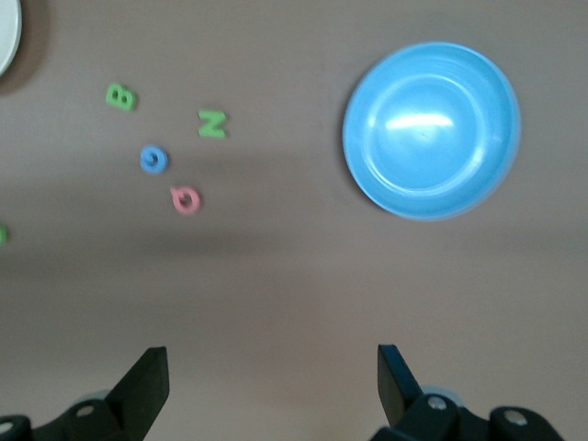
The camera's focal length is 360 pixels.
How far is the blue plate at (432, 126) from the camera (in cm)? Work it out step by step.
True span: about 19.8 cm
Edge pixels: (367, 195), (496, 66)
Apparent span = sqrt((496 - 367)^2 + (195 - 66)^2) = 182 px
Distance from the camera = focal length * true span / apparent span = 360 * 19.8 / 182 = 39.2 cm
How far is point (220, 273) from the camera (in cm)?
47.6
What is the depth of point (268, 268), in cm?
47.2
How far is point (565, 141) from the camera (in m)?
0.427
